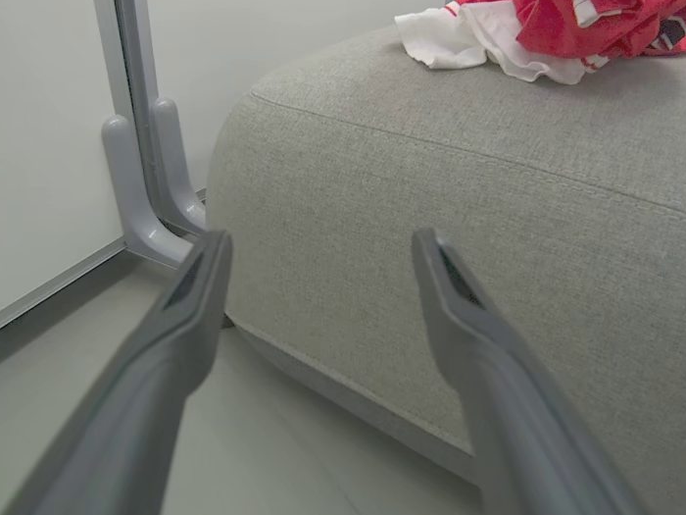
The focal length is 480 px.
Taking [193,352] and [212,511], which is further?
[212,511]

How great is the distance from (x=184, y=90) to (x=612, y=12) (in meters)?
0.549

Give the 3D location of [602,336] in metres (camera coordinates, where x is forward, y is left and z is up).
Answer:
(0.272, -0.144, -0.044)

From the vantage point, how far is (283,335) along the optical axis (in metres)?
0.436

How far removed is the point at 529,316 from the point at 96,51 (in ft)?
1.702

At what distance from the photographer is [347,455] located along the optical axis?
1.646ft

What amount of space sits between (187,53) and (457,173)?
1.617 ft

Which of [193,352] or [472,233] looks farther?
[472,233]

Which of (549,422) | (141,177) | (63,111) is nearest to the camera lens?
(549,422)

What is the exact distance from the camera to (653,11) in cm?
26.7

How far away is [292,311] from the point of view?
41.1 cm

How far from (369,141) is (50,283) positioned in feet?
1.497

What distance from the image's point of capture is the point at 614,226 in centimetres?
25.6

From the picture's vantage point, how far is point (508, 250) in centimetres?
28.4

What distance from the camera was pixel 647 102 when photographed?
298 mm

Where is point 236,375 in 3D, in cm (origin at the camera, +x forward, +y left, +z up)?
(57.3, 12.3, -13.6)

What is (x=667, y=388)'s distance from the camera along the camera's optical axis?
26.4 centimetres

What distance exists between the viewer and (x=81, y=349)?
59.2 centimetres

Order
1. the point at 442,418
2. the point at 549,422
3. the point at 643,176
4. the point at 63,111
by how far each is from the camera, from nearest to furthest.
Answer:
the point at 549,422, the point at 643,176, the point at 442,418, the point at 63,111

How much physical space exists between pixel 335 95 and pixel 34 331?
0.513 metres

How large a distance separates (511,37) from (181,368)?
341 mm

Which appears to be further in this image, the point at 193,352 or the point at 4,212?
the point at 4,212

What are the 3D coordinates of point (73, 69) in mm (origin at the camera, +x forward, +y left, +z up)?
(494, 292, 204)
